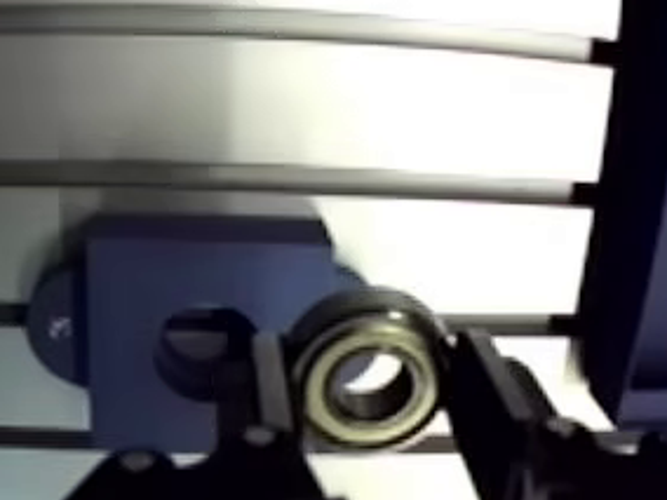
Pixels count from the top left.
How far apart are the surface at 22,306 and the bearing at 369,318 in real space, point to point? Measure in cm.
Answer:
16.6 centimeters.
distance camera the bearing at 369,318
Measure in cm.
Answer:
17.5 centimeters.
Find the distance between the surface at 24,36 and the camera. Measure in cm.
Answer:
25.8 centimeters.
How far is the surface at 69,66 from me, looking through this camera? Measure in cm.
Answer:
26.4 centimeters.
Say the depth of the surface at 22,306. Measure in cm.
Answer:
29.7 centimeters.
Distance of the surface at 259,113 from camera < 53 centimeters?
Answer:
Yes.
